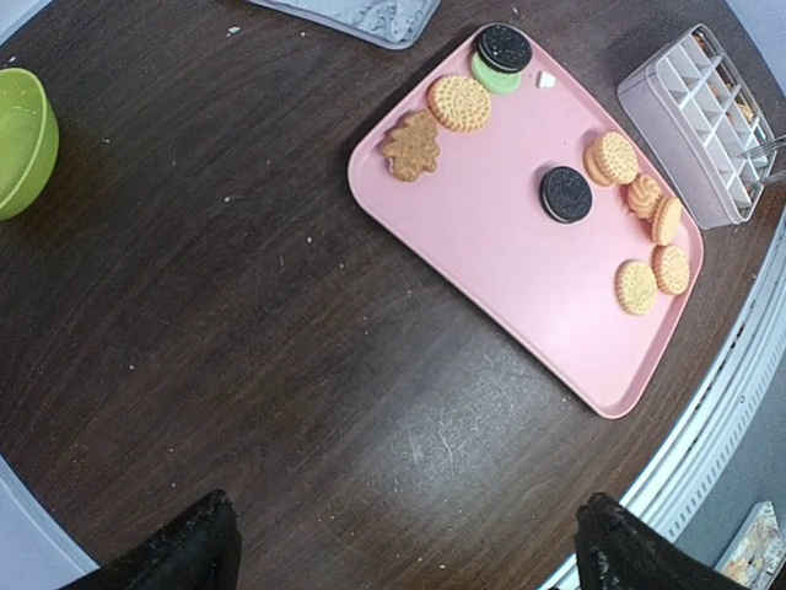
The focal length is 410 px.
<question>Along the gripper frame's vertical axis, how far is the black cookie at (566, 193) from where the gripper points? Write numbers in words.</question>
<answer>Up four centimetres</answer>
<question>Can you tell me the distance from the gripper's fingers to the tray at (538, 273)? Write numbers in words.</question>
<answer>Twenty-five centimetres</answer>
<question>would 32 centimetres of forward travel leave the gripper short of the black cookie at (566, 193)</question>
<answer>No</answer>
<question>To grab the black cookie at (566, 193), do I steer left or right?</question>
<answer>Right</answer>
